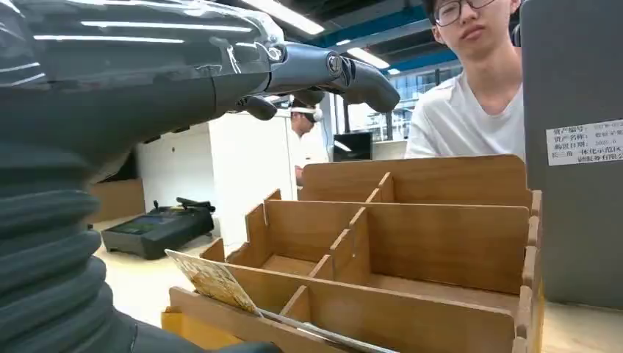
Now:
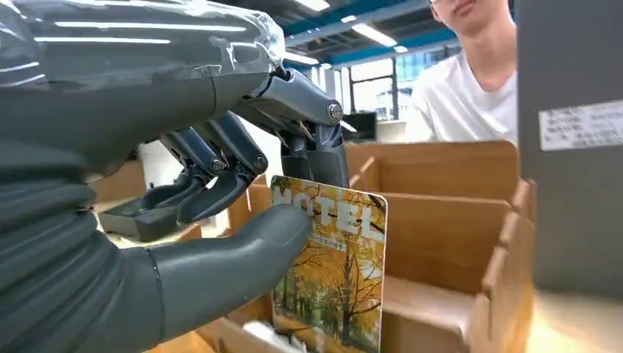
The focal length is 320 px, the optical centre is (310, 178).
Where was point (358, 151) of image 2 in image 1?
[371, 166]
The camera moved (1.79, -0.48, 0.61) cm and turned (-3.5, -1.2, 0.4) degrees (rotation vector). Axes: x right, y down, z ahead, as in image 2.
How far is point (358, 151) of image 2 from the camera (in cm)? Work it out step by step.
Match in image 1: (371, 166)
Lens distortion: small
Without the rotation = (371, 166) rotated by (3.5, 1.2, -0.4) degrees = (378, 146)
Parallax in x = 378 - 358 = 20 px
Pixels from centre = 378 - 310 = 68 px
Depth = (focal length · move right - pixels from centre · move ahead) / parallax = (320 · 1.79 - 68 · 0.61) / 20 = (572.8 - 41.48) / 20 = 531.32 / 20 = 26.6 cm
